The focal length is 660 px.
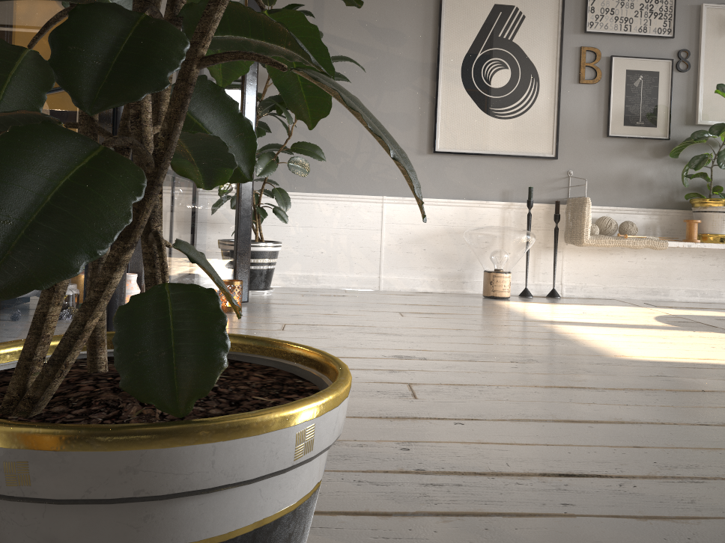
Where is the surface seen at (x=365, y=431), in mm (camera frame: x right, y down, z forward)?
(7, 327, 1379)

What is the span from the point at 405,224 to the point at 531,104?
3.68ft

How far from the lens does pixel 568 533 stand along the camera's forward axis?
0.97 metres

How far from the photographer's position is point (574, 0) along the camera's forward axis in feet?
13.7

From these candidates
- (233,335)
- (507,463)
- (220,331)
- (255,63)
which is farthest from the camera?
(255,63)

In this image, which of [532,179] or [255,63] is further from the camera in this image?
[532,179]

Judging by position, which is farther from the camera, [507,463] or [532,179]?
[532,179]

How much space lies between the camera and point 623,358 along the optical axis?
7.51ft

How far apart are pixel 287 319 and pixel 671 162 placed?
2918mm

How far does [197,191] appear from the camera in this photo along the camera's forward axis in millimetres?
2984

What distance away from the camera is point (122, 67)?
43cm

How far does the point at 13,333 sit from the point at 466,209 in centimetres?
325

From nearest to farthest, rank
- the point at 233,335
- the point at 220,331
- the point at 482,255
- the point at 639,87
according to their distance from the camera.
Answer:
the point at 220,331 → the point at 233,335 → the point at 482,255 → the point at 639,87

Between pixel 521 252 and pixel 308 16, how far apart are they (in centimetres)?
197

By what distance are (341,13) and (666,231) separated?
254 centimetres

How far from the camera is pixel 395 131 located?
4173mm

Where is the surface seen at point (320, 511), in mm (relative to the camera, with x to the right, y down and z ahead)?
(-61, 352, 1000)

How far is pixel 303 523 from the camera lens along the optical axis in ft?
1.79

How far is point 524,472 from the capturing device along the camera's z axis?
119 centimetres

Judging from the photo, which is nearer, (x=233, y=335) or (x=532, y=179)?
(x=233, y=335)

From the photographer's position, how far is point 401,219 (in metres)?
4.22

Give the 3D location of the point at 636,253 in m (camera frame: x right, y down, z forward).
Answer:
(1.79, -0.12, 4.33)

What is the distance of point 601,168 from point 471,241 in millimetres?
1097
